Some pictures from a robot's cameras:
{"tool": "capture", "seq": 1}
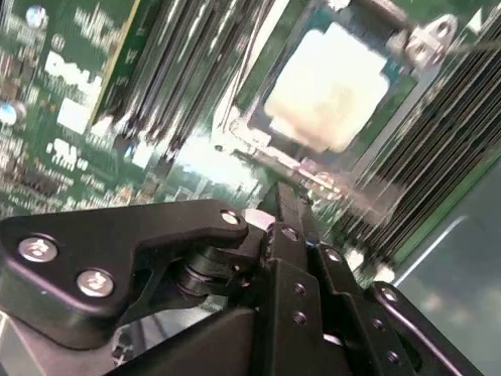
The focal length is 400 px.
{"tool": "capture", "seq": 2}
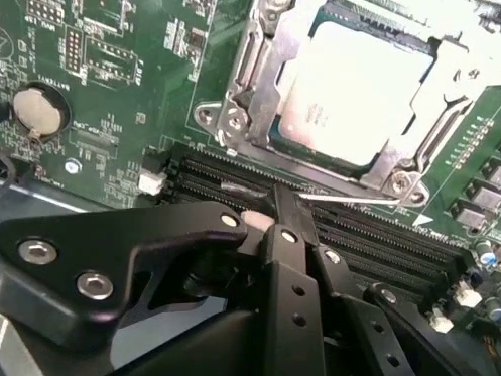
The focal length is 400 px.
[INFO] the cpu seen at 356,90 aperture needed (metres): 0.044
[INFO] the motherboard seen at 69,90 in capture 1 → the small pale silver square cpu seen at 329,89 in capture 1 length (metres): 0.119
